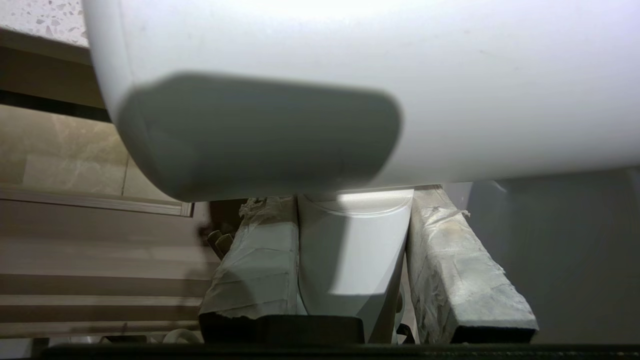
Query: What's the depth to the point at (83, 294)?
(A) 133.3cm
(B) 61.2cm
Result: B
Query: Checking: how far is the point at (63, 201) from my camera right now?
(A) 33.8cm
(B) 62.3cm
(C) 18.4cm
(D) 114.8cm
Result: B
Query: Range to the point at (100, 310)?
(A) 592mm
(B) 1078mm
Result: A
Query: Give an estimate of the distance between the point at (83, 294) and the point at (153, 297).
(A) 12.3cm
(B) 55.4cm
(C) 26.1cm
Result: A
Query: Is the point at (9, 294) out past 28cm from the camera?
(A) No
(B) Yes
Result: B
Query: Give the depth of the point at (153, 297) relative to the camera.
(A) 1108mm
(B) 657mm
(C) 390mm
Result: B
